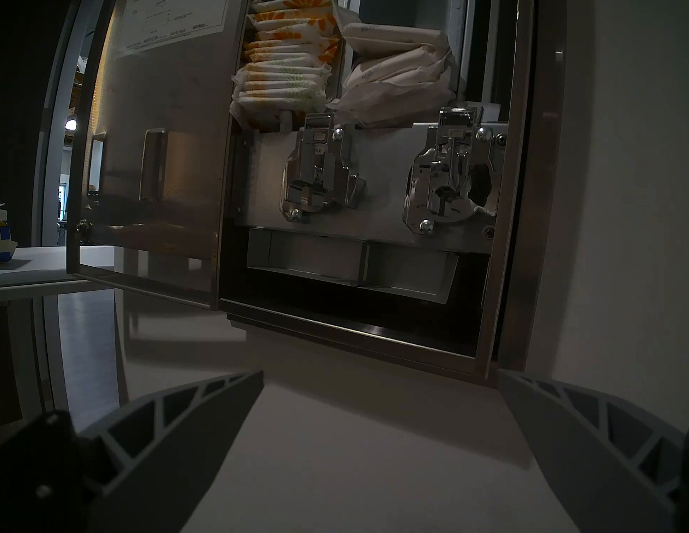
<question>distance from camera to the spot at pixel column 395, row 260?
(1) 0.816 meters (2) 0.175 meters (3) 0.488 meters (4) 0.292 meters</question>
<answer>(4) 0.292 meters</answer>
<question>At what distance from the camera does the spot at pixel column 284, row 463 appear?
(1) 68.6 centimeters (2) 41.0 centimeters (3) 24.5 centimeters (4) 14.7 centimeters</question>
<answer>(2) 41.0 centimeters</answer>
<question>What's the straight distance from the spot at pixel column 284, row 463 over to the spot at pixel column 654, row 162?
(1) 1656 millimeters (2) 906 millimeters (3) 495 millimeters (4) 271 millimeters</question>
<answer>(3) 495 millimeters</answer>
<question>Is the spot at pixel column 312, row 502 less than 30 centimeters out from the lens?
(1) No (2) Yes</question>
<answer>(1) No</answer>
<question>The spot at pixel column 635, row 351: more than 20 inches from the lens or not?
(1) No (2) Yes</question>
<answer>(1) No</answer>
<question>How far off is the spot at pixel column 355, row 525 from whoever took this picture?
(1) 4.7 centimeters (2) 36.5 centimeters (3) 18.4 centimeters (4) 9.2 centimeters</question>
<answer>(2) 36.5 centimeters</answer>
